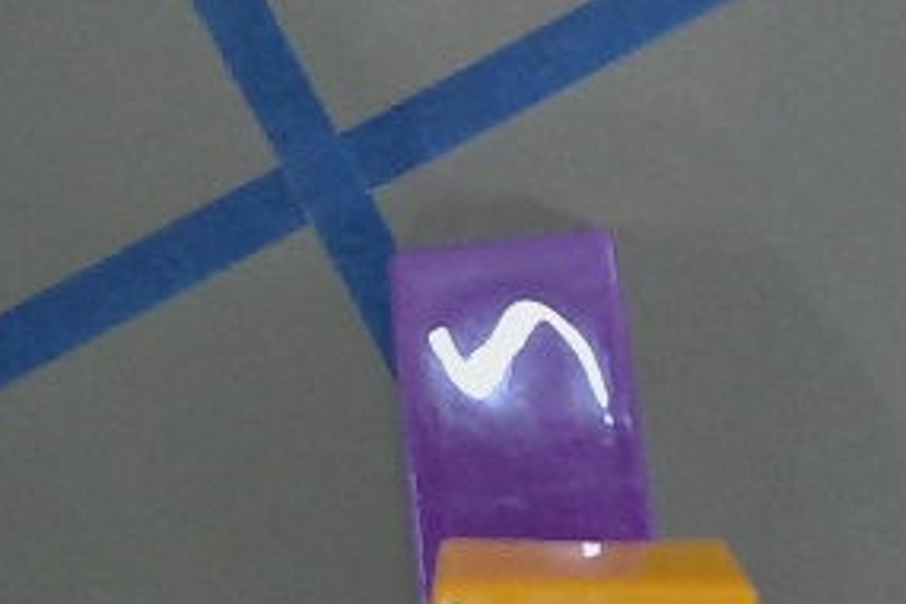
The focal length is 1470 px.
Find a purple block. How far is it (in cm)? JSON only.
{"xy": [513, 329], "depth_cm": 19.6}
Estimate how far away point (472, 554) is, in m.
0.150
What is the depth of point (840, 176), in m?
0.220
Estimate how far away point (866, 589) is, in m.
0.220
